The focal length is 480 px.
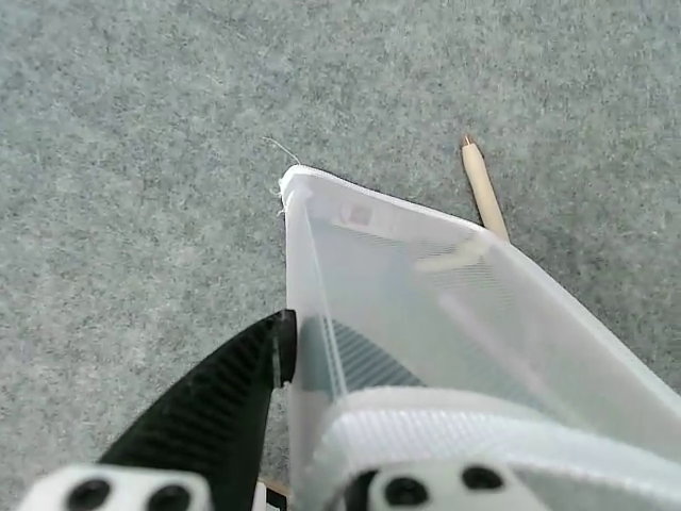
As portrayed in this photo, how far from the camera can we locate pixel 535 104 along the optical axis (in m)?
0.276

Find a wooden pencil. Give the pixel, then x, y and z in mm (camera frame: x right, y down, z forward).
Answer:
(484,192), at (88, -33, 274)

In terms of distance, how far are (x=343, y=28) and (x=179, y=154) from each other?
0.110 meters

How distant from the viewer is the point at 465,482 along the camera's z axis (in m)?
0.073

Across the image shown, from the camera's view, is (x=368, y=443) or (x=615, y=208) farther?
(x=615, y=208)

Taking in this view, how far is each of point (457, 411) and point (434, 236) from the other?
165mm

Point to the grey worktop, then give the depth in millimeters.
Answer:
(129, 160), 255 millimeters

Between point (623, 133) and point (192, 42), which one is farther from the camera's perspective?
point (623, 133)

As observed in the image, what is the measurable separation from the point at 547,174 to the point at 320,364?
0.221 meters

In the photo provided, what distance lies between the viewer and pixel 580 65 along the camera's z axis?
0.275 metres

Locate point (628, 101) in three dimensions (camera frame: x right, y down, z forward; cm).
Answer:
(17.4, -8.7, 28.1)

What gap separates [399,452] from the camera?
0.083 meters

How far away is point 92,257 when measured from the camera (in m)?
0.260

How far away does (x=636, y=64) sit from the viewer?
0.279 metres

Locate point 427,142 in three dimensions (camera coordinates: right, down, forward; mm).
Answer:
(55, -61, 271)

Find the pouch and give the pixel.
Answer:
(447, 320)

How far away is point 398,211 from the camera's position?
9.64 inches

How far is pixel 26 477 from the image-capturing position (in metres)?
0.271

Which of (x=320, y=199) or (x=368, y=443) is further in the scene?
(x=320, y=199)

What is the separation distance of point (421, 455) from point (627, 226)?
27.0cm
